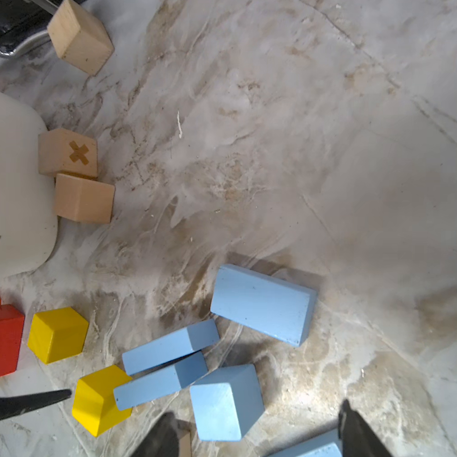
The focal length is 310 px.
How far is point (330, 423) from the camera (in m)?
0.174
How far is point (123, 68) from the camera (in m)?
0.241
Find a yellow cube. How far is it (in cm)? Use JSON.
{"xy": [96, 411], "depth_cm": 21.6}
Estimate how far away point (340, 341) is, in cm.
17.2
